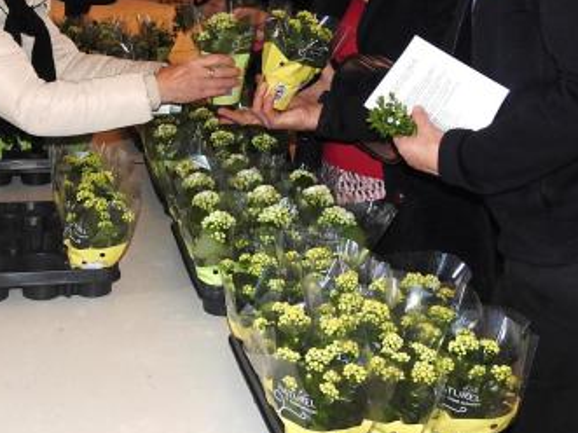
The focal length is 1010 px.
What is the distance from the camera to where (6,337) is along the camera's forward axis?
1799mm

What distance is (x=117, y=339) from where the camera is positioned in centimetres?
182

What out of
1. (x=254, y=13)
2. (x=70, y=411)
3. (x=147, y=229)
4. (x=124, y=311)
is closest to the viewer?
(x=70, y=411)

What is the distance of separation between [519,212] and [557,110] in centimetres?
24

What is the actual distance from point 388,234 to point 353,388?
1.05m

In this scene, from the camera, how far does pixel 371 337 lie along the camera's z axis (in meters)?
1.54

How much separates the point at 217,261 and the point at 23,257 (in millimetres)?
390

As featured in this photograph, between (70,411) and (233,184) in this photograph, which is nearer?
(70,411)

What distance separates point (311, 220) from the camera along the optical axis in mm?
2067

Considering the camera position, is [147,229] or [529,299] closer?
[529,299]

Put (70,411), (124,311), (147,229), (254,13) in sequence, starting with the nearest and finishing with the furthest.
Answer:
1. (70,411)
2. (124,311)
3. (147,229)
4. (254,13)

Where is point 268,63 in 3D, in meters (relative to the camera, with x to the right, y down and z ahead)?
(-0.05, -0.33, 2.18)

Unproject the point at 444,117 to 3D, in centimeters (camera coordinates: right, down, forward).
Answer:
(25, -16, 165)

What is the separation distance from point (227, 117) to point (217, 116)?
0.84 feet

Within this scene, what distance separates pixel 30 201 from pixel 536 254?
120cm

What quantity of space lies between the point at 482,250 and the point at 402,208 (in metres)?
0.21

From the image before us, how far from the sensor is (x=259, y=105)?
7.37 ft

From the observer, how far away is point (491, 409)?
1.49 m

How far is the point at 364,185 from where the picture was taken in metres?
2.52

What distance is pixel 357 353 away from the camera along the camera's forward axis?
147 cm

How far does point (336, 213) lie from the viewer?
203cm

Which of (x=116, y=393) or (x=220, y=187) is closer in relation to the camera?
(x=116, y=393)

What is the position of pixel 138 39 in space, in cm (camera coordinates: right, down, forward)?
(-51, -60, 338)
